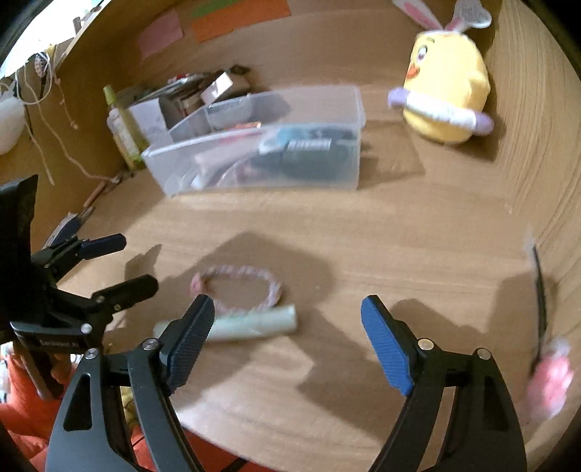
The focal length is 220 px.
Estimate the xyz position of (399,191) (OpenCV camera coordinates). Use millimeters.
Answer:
(114, -50, 201)

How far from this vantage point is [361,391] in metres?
0.10

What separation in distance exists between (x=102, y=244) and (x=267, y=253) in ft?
0.57

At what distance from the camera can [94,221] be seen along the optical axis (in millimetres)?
319

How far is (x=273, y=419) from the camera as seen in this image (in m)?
0.10

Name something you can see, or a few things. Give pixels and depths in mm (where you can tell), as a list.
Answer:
- pink braided bracelet [238,289]
- wooden desk [363,236]: 176 mm
- pale green tube [251,323]: 131 mm

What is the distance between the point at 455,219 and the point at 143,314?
298mm

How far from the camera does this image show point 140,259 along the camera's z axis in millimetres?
214

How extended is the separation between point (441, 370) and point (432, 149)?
0.30 m

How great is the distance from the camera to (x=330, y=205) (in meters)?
0.21

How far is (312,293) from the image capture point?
0.15m

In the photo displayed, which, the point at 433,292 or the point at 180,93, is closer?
the point at 433,292

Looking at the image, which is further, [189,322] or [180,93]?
[180,93]

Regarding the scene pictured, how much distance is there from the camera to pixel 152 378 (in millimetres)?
51

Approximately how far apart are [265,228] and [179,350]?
148 millimetres

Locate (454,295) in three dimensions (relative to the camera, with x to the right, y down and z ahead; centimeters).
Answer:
(12.0, 3.8, 12.4)

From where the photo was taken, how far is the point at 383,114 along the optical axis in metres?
0.34
